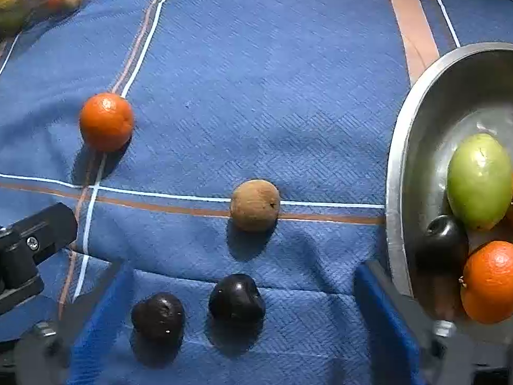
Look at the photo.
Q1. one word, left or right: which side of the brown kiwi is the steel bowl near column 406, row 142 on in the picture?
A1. right

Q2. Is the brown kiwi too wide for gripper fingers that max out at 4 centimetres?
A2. no

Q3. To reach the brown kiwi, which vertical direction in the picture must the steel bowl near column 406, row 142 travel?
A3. down

